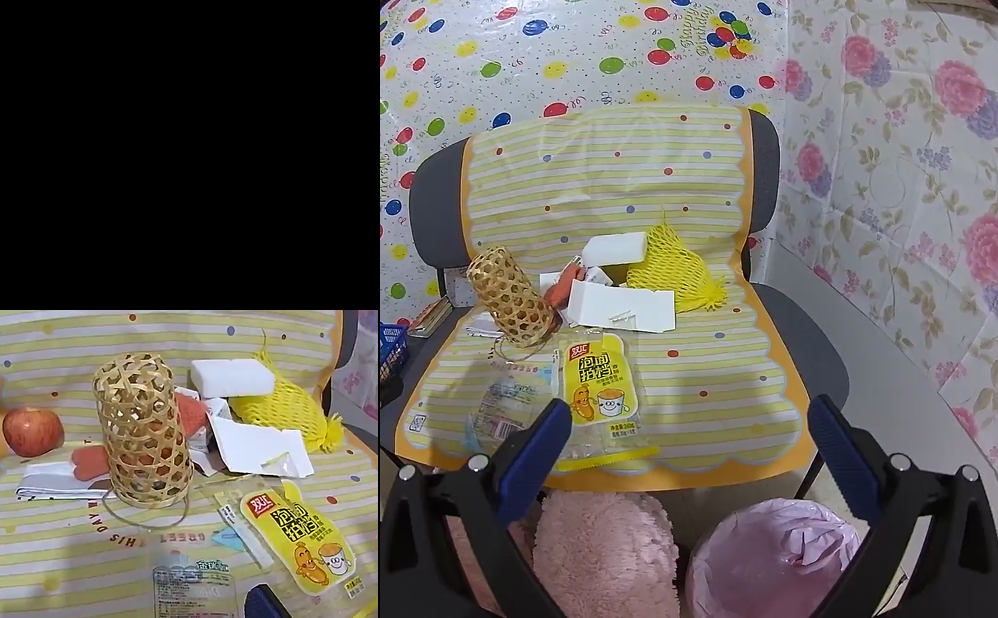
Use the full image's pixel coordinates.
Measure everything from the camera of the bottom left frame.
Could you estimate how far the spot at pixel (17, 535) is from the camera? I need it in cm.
30.3
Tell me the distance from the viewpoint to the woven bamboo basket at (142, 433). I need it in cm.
28.0
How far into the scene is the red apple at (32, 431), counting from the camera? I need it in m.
0.408
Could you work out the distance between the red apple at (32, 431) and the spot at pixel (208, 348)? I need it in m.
0.275
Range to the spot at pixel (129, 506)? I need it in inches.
13.5
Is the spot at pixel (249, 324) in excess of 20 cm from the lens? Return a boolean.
true
